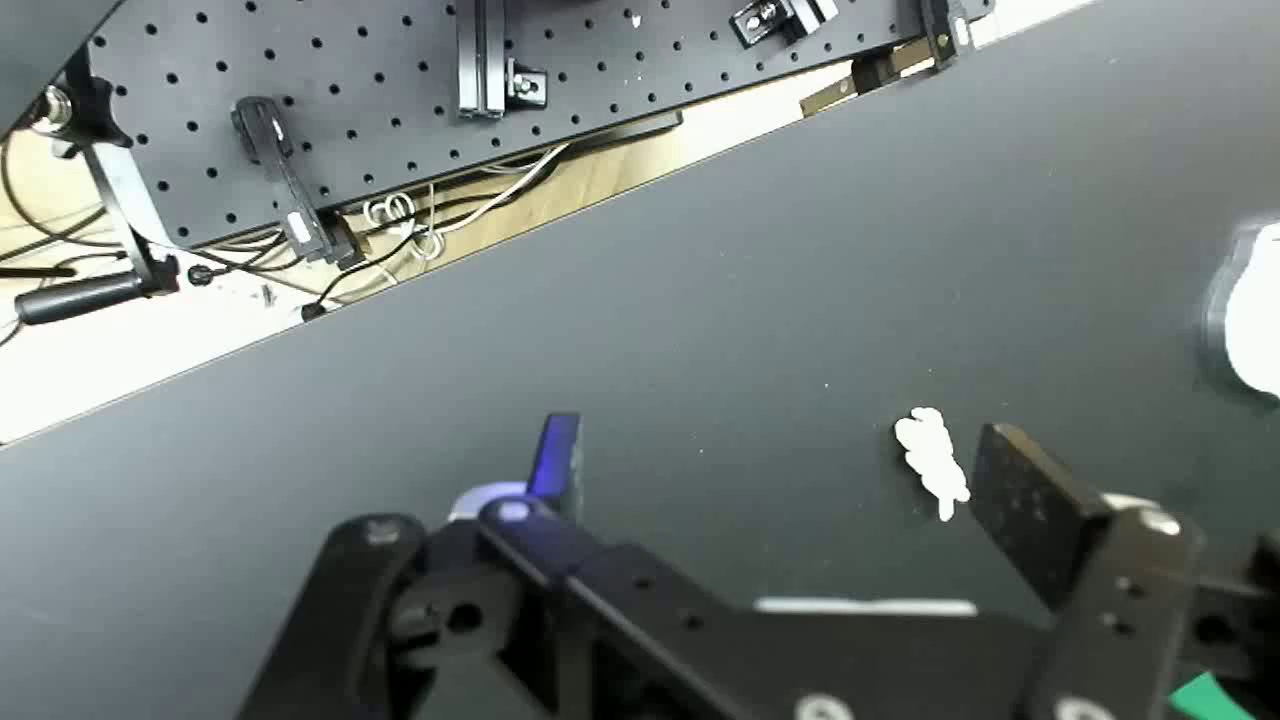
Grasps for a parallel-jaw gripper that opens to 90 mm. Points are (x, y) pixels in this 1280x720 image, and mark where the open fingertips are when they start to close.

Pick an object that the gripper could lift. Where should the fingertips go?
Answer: [[892, 474], [958, 444]]

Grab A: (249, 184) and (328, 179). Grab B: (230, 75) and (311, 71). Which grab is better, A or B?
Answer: A

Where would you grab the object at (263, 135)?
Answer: [[257, 189], [316, 172]]

